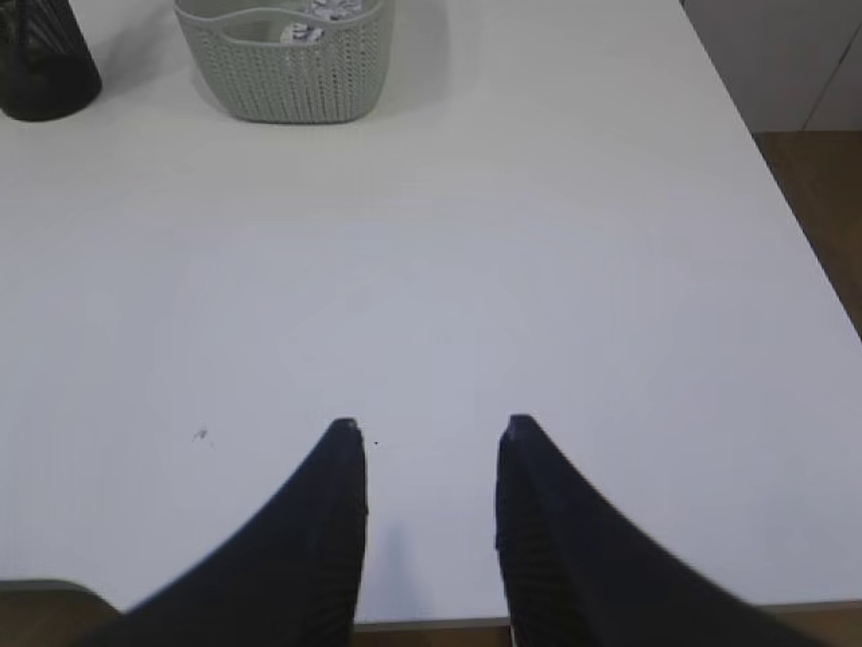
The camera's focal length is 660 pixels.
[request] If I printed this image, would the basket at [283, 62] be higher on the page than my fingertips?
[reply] yes
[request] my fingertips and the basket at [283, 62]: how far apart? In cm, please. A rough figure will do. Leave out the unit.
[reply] 40
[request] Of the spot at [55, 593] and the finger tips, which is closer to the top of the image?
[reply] the finger tips
